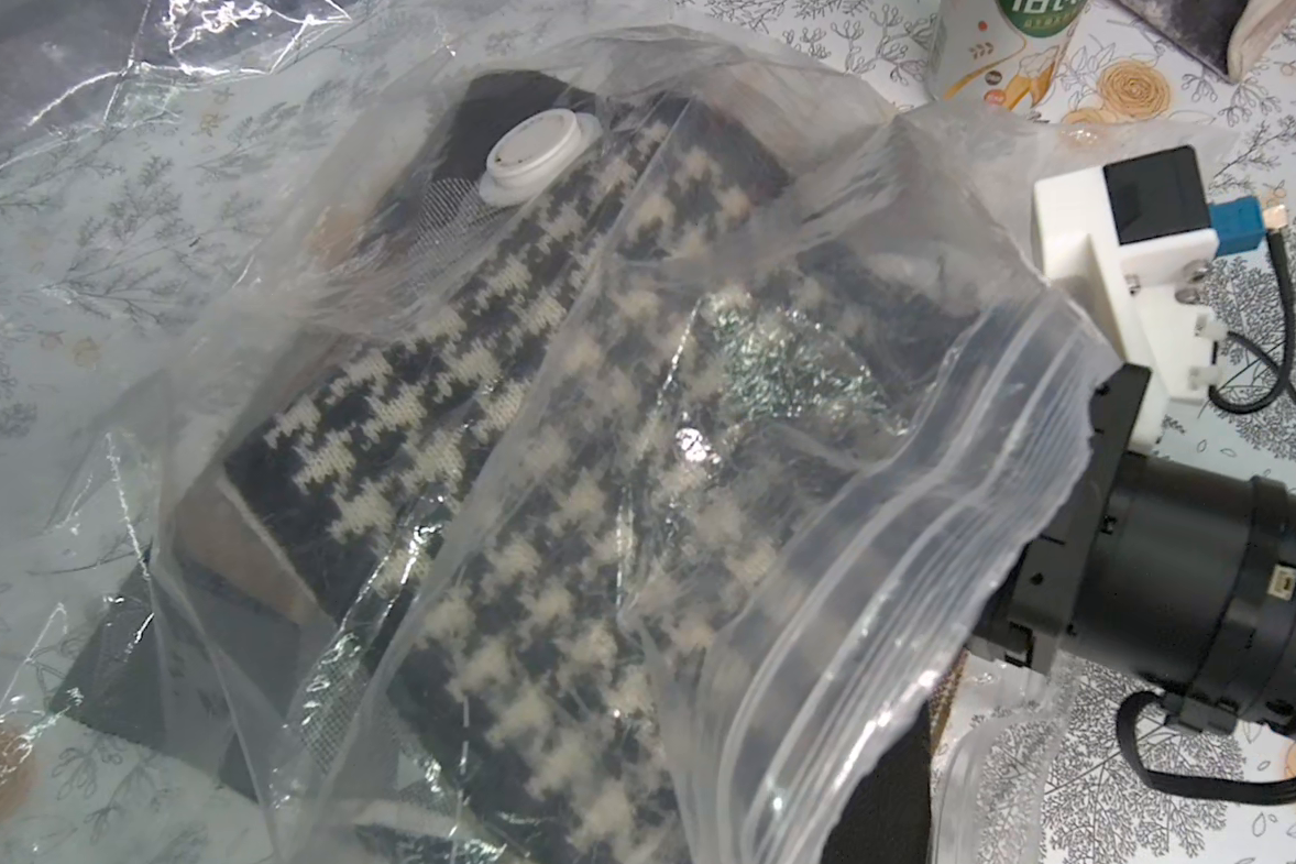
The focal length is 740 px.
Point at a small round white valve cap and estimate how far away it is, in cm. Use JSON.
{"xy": [553, 135], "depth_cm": 29.3}
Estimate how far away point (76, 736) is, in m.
0.301
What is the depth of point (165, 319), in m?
0.357
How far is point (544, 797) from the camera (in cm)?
21.6
